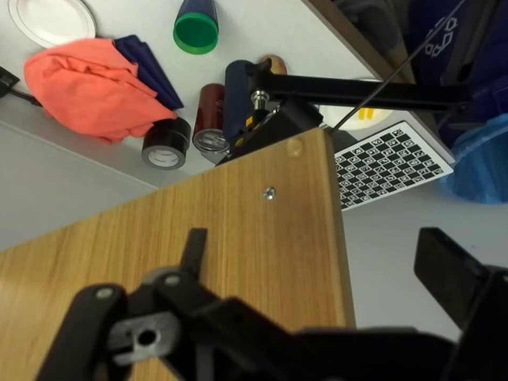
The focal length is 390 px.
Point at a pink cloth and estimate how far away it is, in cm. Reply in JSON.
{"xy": [89, 91], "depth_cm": 85.7}
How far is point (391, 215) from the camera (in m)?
1.533
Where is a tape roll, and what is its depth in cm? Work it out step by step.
Location: (167, 136)
Edges: (161, 169), (170, 119)
Apparent span = sqrt((170 - 161)^2 + (169 - 119)^2) = 51 px
Real span: about 14.1 cm
Depth = focal length * real span / apparent span = 390 * 14.1 / 51 = 107.8 cm
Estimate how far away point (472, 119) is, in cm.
41.3
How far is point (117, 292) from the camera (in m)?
0.108
